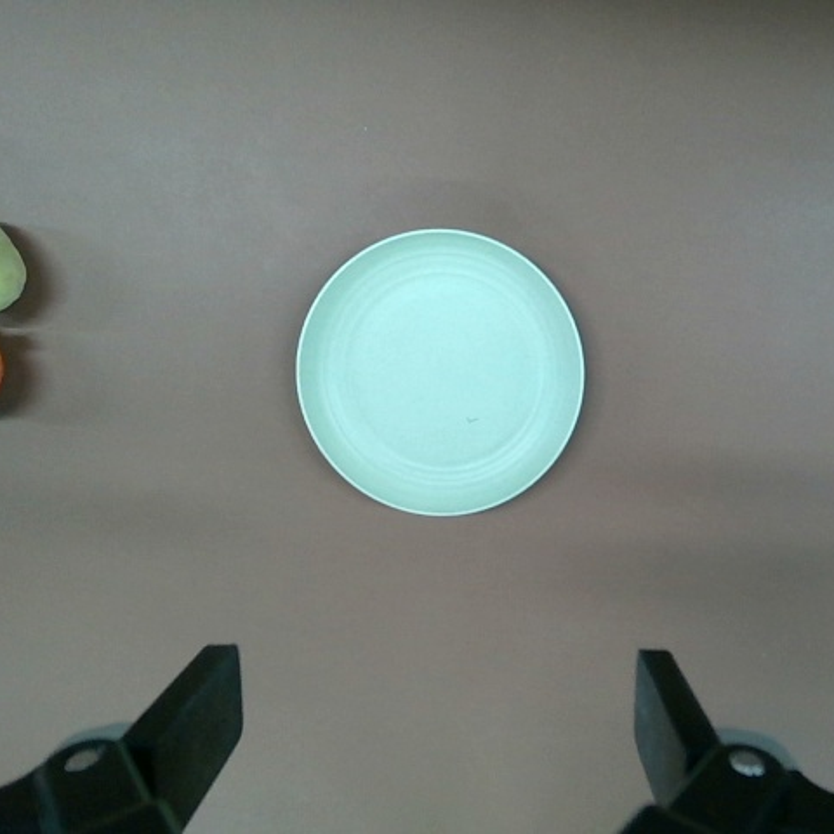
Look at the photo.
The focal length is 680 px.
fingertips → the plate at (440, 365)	39.6 cm
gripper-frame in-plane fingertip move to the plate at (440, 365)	left by 2.5 cm; up by 5.9 cm
